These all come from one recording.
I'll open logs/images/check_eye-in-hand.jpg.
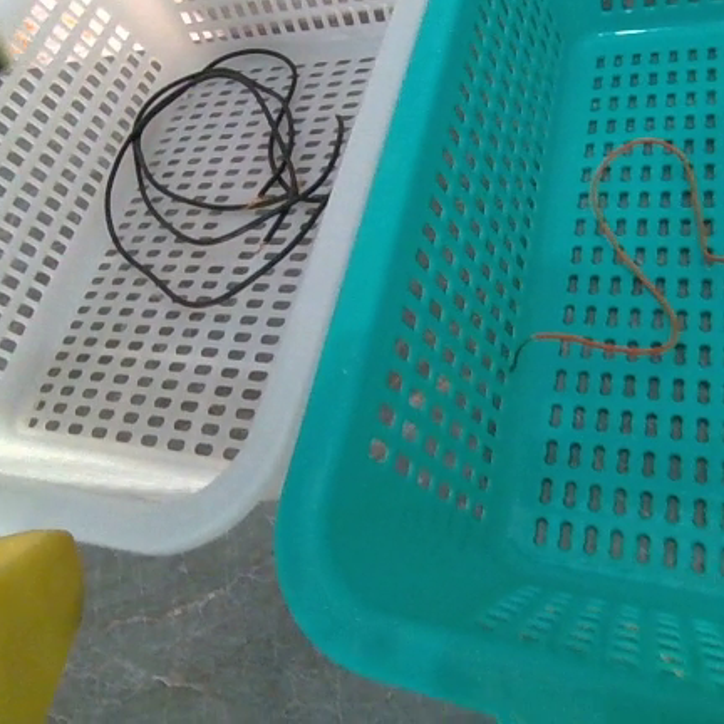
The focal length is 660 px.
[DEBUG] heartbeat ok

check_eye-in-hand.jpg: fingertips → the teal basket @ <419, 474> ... 11.0 cm.
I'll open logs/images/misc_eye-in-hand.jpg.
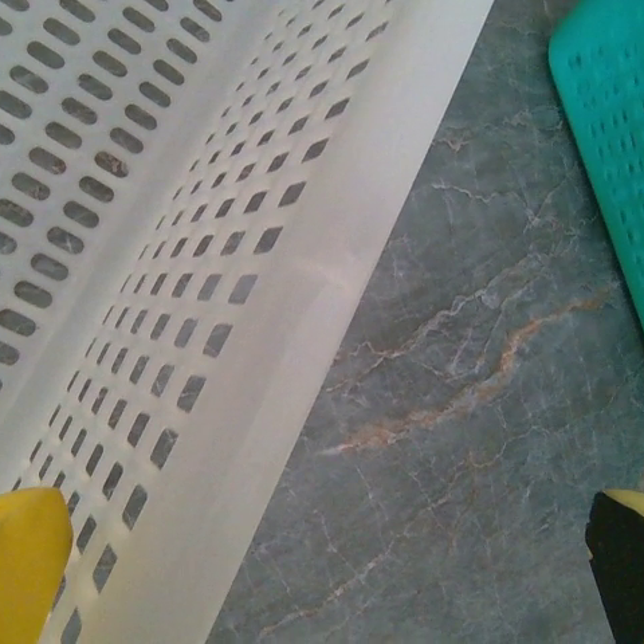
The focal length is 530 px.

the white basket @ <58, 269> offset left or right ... 8.3 cm to the left.
